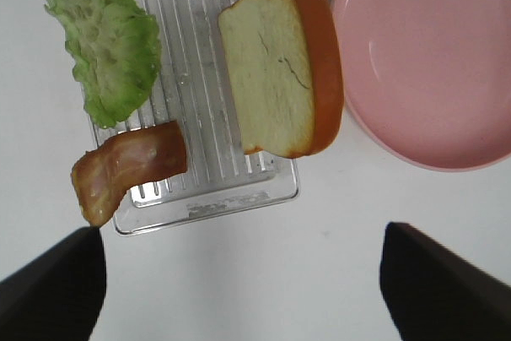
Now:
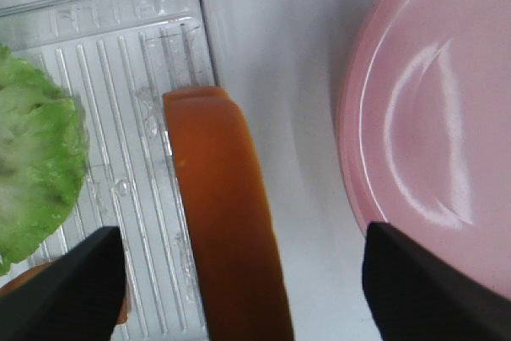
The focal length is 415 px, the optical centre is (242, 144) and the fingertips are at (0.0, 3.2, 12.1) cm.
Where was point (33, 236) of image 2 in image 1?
[127, 107]
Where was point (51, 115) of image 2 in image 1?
[139, 25]
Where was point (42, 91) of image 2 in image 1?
[132, 9]
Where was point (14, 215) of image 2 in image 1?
[116, 90]
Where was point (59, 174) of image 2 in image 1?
[142, 67]
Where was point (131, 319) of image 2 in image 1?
[188, 171]
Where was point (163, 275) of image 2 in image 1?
[209, 141]
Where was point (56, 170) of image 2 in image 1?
[141, 64]
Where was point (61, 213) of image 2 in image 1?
[143, 95]
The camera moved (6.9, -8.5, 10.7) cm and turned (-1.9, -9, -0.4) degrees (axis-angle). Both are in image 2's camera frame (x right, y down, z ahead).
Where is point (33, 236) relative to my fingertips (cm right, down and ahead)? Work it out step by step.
Same point in image 1: (127, 107)
Lens distortion: small
Corrected for the turn = (127, 107) rotated by (1.9, 9, 0.4) degrees = (195, 94)
Disparity in x = 195 - 33 = 162 px
Pixels from centre = 195 - 242 = -47 px
Depth = (focal length * move right - pixels from centre * move ahead) / disparity = (415 * 6.9 - (-47) * 10.7) / 162 = (2863.5 - (-502.9)) / 162 = 3366.4 / 162 = 20.8 cm
Right of the camera ~ -10.3 cm
Down from the camera ~ 4.5 cm
Offset = (right, down, depth) - fingertips = (-10.3, 4.5, 20.8) - (0.0, 3.2, 12.1) = (-10.3, 1.3, 8.7) cm
Between the fingers? no
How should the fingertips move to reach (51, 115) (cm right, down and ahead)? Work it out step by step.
Same point in image 1: (139, 25)
Lens distortion: small
Corrected for the turn = (139, 25) rotated by (1.9, 9, 0.4) degrees = (206, 13)
Disparity in x = 206 - 51 = 155 px
Pixels from centre = 206 - 242 = -36 px
Depth = (focal length * move right - pixels from centre * move ahead) / disparity = (415 * 6.9 - (-36) * 10.7) / 155 = (2863.5 - (-385.2)) / 155 = 3248.7 / 155 = 21.0 cm
Right of the camera = (x - centre x) * depth / focal length = (51 - 242) * 21.0 / 415 = -9.7 cm
Down from the camera = (y - centre y) * depth / focal length = (115 - 144) * 21.0 / 415 = -1.5 cm
Offset = (right, down, depth) - fingertips = (-9.7, -1.5, 21.0) - (0.0, 3.2, 12.1) = (-9.7, -4.7, 8.9) cm
Between the fingers? no
